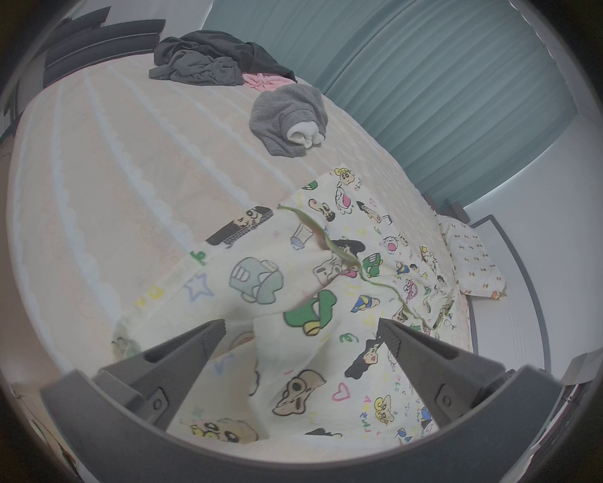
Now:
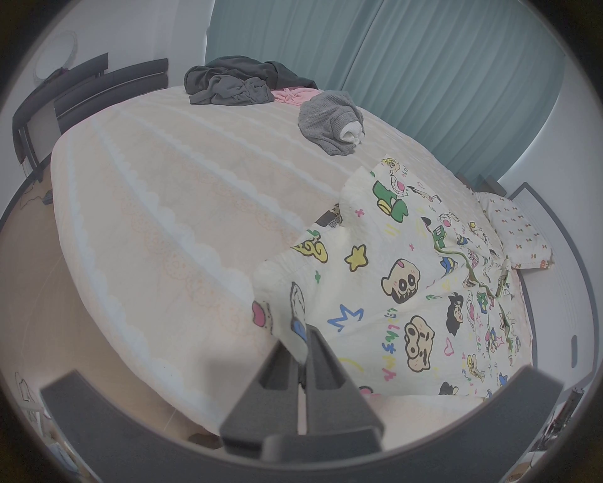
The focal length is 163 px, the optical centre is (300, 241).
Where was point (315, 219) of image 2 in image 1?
[208, 236]
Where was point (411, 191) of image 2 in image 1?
[358, 209]
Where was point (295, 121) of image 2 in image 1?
[248, 111]
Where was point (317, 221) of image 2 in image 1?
[209, 238]
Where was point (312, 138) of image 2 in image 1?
[257, 133]
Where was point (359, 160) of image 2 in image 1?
[305, 166]
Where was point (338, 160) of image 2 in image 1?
[278, 162]
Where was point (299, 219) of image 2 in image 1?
[190, 233]
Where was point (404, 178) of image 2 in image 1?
[356, 192]
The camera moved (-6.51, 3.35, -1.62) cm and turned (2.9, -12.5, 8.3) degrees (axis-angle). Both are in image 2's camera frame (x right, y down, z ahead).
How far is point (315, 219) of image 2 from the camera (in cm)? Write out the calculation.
In image 1: (208, 236)
Lens distortion: too large to triangulate
Estimated depth ≈ 16.3 cm
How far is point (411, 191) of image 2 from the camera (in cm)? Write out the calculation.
In image 1: (358, 209)
Lens distortion: too large to triangulate
Estimated depth ≈ 26.9 cm
